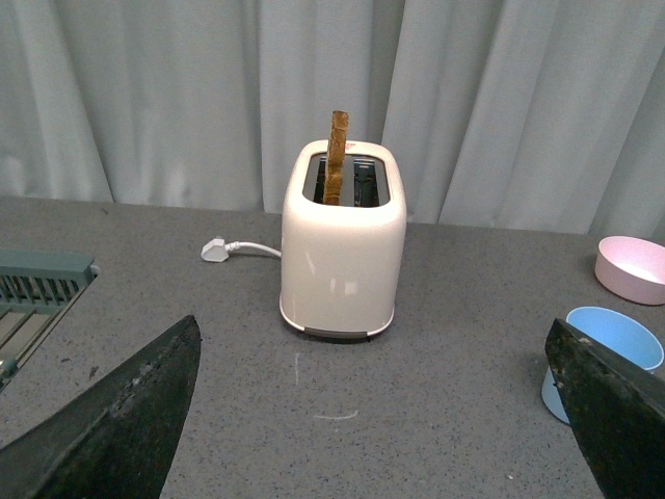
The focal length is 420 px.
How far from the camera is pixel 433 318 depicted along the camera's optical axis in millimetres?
523

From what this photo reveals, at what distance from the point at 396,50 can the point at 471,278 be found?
0.344m

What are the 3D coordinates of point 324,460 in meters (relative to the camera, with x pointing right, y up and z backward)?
(-0.006, -0.178, -0.361)

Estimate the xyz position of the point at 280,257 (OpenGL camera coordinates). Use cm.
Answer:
(-7.7, -0.2, -61.5)

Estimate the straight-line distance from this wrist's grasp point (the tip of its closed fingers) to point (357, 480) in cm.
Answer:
30.0

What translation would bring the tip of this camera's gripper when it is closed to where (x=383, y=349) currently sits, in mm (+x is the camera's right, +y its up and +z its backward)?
(49, -89, -372)

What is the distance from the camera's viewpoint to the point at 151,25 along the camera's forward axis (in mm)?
583

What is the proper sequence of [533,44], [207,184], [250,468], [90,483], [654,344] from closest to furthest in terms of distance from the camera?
[90,483] → [250,468] → [654,344] → [533,44] → [207,184]

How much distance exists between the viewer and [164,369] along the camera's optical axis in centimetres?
8.0

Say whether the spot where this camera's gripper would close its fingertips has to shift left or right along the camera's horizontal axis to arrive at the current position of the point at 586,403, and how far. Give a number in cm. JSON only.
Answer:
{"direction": "right", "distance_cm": 4.3}

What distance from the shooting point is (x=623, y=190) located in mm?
688

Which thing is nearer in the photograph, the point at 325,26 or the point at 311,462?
the point at 311,462

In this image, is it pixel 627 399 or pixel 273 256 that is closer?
pixel 627 399

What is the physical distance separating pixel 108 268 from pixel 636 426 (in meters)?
0.625

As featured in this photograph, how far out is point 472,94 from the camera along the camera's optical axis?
1.994 ft

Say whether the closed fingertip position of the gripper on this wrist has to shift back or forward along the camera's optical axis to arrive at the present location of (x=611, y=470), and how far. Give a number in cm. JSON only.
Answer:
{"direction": "back", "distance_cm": 2.2}

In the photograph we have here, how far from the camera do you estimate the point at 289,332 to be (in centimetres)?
48.9

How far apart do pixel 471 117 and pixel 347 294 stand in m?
0.352

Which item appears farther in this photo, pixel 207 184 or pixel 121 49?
pixel 207 184

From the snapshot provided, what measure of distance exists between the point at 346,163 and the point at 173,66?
32.1 cm

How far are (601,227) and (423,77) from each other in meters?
0.425

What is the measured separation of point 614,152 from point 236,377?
0.647m

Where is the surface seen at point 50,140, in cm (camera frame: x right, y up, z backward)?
(-46.1, 18.8, -67.3)

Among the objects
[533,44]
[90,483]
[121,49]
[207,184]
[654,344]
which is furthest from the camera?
[207,184]

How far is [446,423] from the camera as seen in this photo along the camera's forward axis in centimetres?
39.8

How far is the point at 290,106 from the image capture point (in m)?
0.628

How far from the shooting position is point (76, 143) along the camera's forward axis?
0.673 meters
